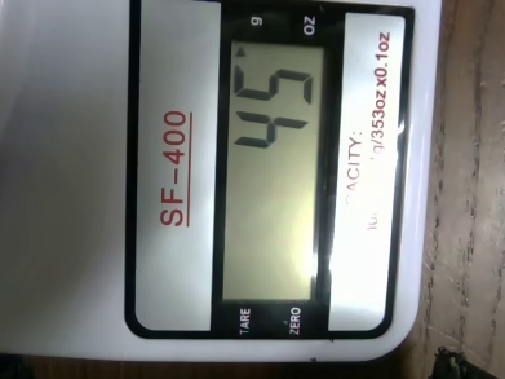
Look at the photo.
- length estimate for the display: 5 cm.
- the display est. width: 2 cm.
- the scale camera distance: 9 cm.
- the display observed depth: 9 cm.
